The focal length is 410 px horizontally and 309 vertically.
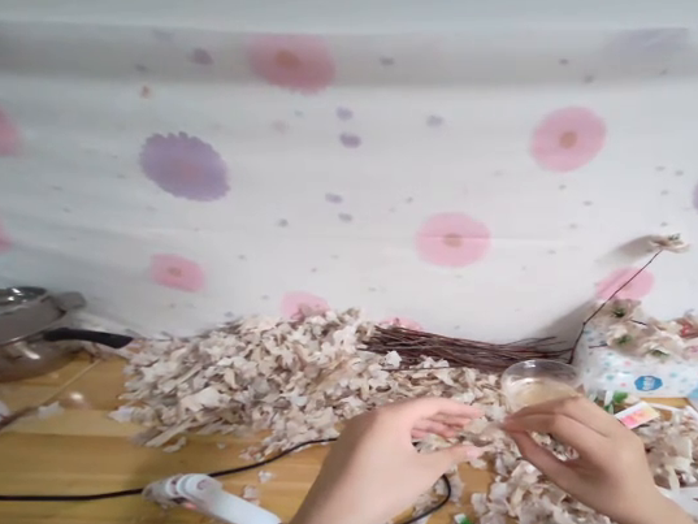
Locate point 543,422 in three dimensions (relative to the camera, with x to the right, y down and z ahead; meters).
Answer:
(0.120, 0.131, 0.217)

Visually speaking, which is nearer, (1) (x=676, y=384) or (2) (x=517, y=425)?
(2) (x=517, y=425)

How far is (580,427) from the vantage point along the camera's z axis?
204 millimetres

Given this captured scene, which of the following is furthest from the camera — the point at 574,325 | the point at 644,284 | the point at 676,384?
the point at 574,325

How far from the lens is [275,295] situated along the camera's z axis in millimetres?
643

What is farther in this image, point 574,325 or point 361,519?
point 574,325

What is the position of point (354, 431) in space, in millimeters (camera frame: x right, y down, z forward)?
(1, 130, 224)

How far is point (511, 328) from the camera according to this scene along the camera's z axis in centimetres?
57.5

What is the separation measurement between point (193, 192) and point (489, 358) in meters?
0.465

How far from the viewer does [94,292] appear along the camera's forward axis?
704mm

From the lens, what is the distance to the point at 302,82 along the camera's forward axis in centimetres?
46.1

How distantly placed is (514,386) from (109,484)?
1.566 feet

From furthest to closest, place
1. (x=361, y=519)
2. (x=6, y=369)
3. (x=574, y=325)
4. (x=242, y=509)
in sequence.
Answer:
(x=6, y=369) > (x=574, y=325) > (x=242, y=509) > (x=361, y=519)

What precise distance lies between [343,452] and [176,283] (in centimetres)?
51.7

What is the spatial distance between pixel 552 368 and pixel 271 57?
557 mm

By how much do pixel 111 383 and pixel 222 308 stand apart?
22.2 centimetres

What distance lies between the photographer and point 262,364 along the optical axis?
1.838ft

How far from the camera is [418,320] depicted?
0.606m

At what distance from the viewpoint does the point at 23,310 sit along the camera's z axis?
0.637m

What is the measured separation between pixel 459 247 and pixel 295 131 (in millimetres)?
240

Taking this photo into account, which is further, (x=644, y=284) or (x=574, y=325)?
(x=574, y=325)

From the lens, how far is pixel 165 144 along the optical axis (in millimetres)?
537

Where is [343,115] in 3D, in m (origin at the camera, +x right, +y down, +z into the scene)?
(0.004, -0.186, 0.473)
